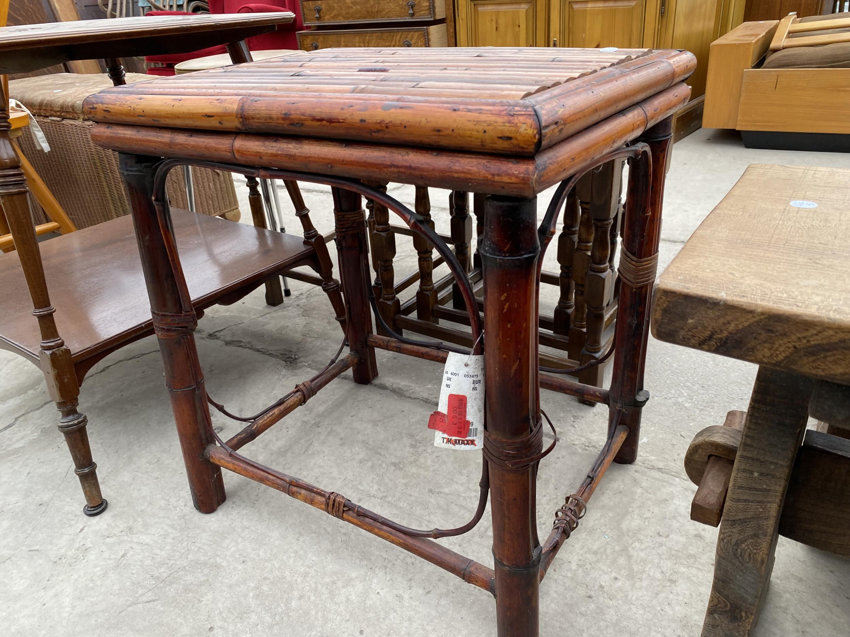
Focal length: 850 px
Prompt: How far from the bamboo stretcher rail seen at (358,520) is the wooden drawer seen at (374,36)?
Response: The distance is about 229.0cm.

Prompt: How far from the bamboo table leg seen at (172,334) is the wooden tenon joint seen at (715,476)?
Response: The distance is about 59.2cm.

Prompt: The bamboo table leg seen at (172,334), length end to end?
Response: 41.3cm end to end.

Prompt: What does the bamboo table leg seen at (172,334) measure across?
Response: The bamboo table leg seen at (172,334): about 4.1cm.

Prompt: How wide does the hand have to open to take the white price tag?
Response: My estimate is 3.9cm.

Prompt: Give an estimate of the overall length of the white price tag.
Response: About 8.6cm.

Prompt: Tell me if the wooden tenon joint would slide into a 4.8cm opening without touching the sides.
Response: Yes.

